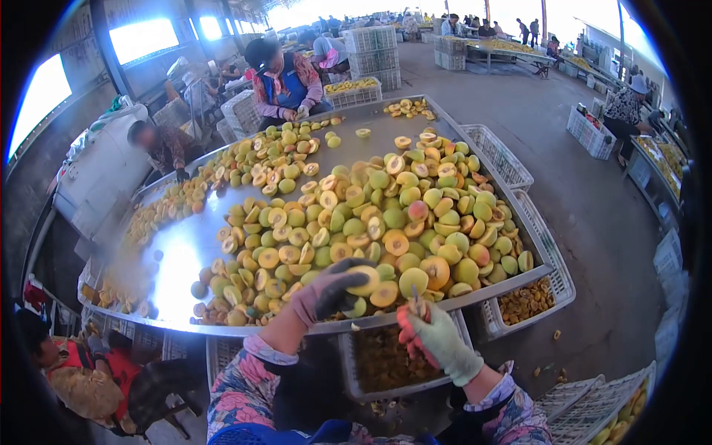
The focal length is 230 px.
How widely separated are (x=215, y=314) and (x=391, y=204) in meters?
0.62

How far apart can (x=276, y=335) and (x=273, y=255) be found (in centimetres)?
32.0

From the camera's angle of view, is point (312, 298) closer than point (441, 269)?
Yes

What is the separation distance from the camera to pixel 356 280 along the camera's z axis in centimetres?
35.6

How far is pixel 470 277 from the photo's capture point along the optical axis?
0.44 meters

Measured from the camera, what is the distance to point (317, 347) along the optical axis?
0.74 metres

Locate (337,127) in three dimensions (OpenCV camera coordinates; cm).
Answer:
(-6.7, -48.1, 110.2)

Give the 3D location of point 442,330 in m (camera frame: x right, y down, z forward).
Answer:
(0.137, 0.163, 0.290)

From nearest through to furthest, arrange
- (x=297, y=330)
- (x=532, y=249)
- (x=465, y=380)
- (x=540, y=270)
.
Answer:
(x=465, y=380) → (x=297, y=330) → (x=540, y=270) → (x=532, y=249)

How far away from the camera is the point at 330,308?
354 millimetres

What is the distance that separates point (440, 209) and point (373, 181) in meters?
0.21

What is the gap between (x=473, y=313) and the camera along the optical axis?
709 mm

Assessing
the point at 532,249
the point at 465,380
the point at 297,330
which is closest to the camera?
the point at 465,380

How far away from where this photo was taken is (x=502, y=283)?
41.0cm

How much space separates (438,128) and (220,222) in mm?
1056

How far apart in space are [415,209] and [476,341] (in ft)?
2.07

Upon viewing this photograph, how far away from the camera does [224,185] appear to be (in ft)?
3.30

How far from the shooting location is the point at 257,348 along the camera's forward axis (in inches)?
11.65

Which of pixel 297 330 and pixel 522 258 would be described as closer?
pixel 297 330

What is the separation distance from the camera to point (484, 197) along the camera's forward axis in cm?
53.7

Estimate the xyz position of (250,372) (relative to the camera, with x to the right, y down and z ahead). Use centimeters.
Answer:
(-15.6, 23.8, 27.1)

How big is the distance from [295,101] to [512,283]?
4.521ft
